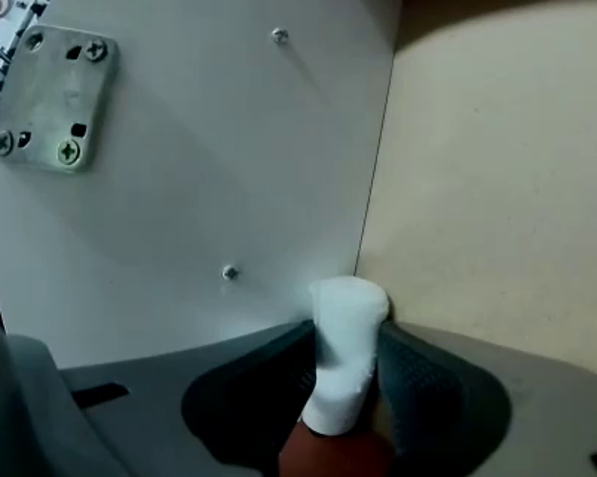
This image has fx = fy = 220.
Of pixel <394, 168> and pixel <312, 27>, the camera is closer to pixel <312, 27>.
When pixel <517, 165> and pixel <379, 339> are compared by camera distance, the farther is pixel <379, 339>.
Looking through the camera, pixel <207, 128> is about 83 millimeters away.
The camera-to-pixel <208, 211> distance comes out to 94 millimeters.
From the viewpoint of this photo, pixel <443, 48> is 86 millimeters away.
